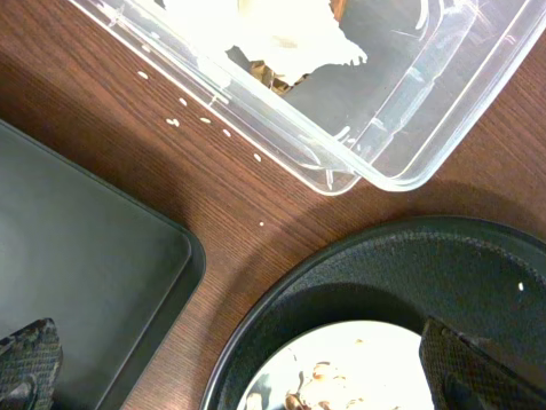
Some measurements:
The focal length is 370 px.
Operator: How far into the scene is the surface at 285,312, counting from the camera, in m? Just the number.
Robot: 0.282
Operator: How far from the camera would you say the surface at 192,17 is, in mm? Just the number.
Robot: 238
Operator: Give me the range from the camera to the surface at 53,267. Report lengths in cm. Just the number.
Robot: 24.8
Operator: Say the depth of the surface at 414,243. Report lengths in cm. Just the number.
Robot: 30.0
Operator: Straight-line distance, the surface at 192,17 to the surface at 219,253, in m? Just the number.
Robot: 0.163
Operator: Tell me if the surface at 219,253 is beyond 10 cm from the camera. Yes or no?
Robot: Yes.
